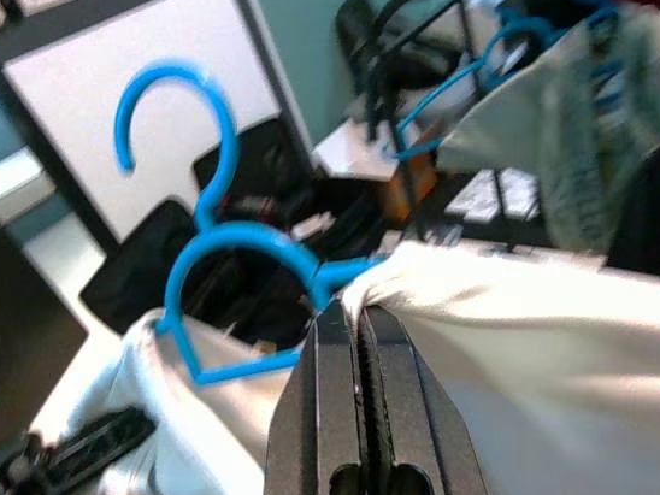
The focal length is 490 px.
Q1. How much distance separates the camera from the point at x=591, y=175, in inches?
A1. approx. 21.1 inches

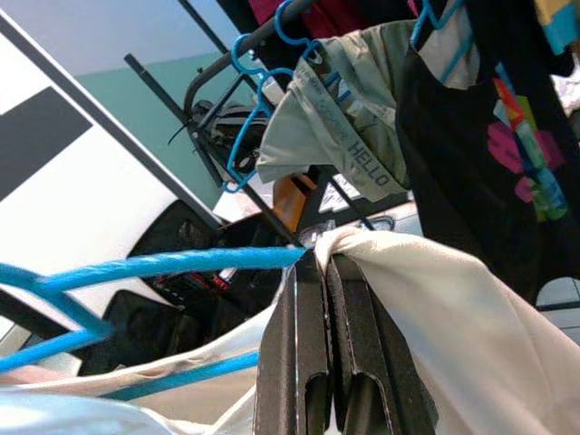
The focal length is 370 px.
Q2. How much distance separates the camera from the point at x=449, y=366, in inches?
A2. approx. 4.4 inches

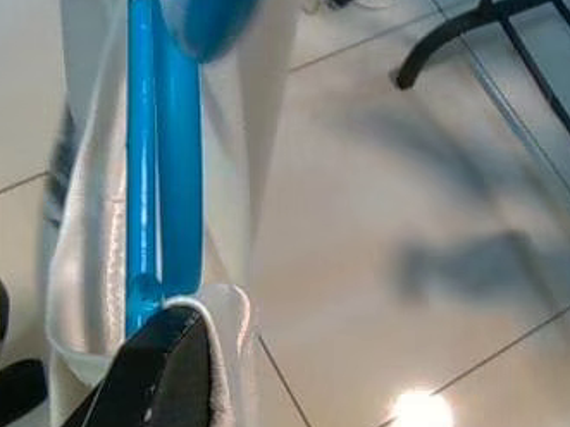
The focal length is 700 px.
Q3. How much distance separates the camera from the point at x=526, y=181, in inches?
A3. approx. 41.0 inches

